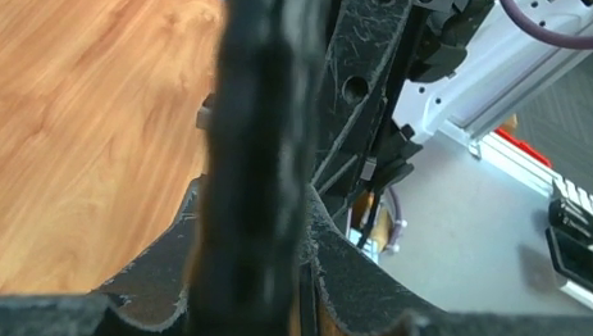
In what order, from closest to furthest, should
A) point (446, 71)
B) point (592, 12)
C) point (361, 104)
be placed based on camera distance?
1. point (361, 104)
2. point (446, 71)
3. point (592, 12)

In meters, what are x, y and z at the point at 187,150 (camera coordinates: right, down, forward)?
(-0.115, -0.019, 0.578)

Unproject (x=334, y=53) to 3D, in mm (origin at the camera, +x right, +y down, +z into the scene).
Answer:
(12, -37, 178)

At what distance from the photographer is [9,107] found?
0.488 meters

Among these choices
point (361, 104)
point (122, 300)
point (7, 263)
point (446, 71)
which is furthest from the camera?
point (7, 263)

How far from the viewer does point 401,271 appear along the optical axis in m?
0.651

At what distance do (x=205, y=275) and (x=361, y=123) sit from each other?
0.129 metres

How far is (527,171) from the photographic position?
37.66 inches

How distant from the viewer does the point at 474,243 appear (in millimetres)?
761

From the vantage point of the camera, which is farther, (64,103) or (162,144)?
(162,144)

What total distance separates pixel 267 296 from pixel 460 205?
0.758 m

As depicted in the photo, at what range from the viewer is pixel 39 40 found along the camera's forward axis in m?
0.549

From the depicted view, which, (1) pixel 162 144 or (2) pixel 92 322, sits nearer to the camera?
(2) pixel 92 322

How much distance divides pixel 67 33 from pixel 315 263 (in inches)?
22.31

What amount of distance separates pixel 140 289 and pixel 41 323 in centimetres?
4.5

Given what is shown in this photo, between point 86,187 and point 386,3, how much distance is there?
15.31 inches

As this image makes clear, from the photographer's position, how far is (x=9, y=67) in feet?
1.676

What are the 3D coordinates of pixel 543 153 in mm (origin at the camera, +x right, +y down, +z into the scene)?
(1298, -82, 2993)

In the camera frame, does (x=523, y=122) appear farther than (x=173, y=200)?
Yes

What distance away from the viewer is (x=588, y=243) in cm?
87.5

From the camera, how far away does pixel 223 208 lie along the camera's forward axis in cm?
6.7

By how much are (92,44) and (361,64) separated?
48.7 cm

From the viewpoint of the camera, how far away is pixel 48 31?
1.839 feet
